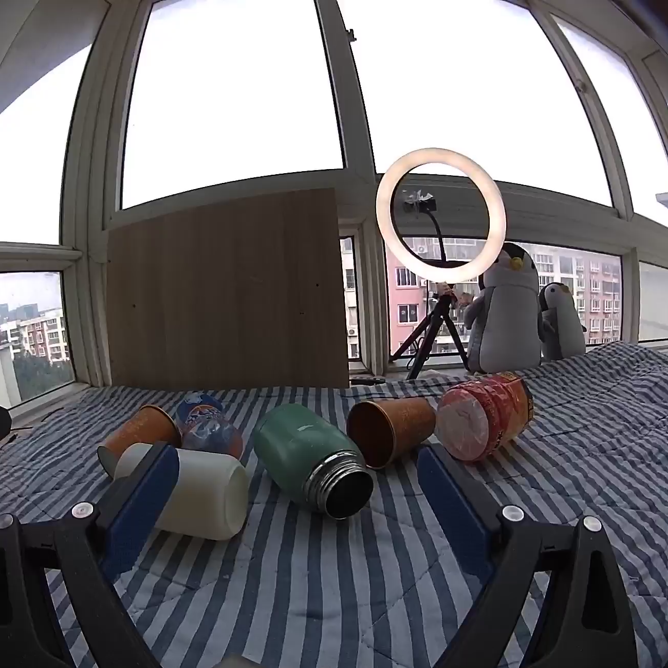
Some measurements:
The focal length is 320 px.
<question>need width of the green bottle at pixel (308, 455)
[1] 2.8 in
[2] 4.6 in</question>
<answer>1</answer>
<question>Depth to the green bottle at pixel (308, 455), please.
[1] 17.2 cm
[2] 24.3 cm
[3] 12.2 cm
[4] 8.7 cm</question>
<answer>2</answer>
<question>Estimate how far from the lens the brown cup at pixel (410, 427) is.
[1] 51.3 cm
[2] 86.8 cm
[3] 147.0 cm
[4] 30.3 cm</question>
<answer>4</answer>
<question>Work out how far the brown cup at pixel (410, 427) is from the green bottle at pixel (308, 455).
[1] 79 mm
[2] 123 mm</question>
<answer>2</answer>
